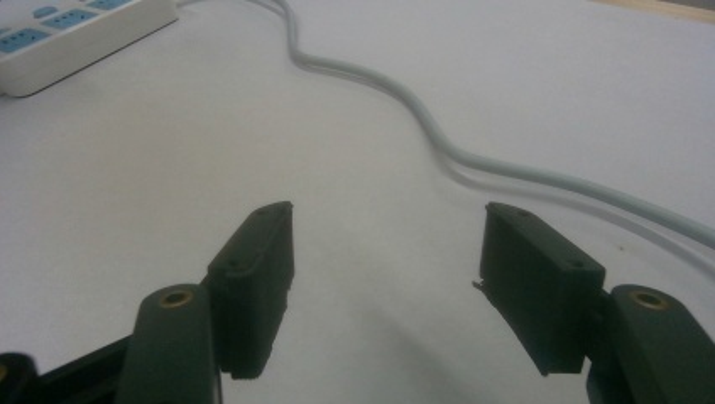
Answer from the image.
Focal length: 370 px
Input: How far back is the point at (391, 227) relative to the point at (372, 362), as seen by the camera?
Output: About 41 mm
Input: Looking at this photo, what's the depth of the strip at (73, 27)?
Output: About 281 mm
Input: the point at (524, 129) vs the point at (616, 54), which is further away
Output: The point at (616, 54)
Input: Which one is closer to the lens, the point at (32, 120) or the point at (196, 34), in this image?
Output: The point at (32, 120)
